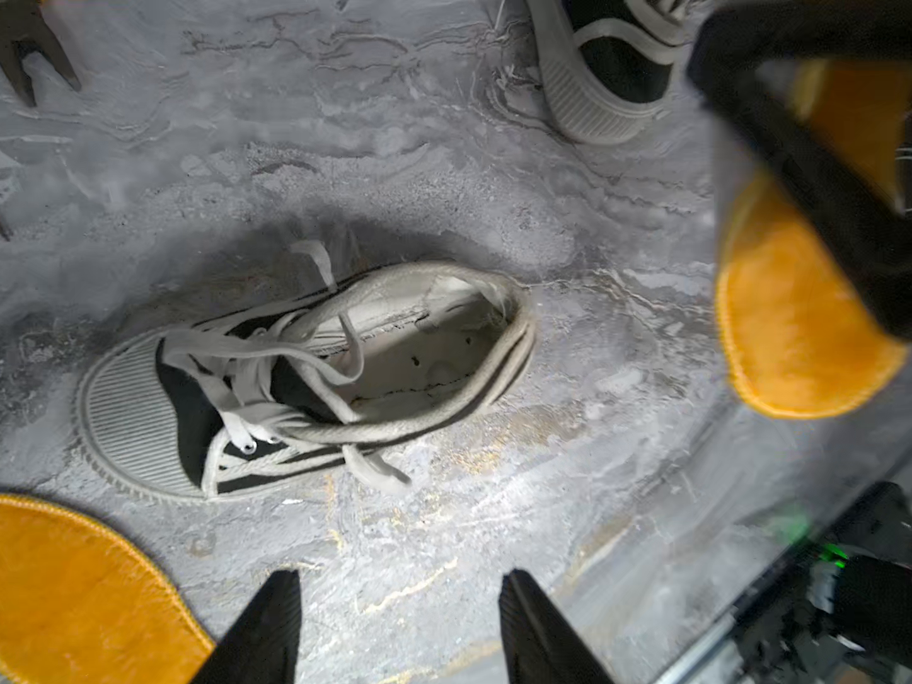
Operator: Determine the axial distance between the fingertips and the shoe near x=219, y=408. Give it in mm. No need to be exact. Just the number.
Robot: 92
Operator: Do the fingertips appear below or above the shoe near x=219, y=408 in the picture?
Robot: below
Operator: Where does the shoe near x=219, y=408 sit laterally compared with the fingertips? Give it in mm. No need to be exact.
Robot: left 78
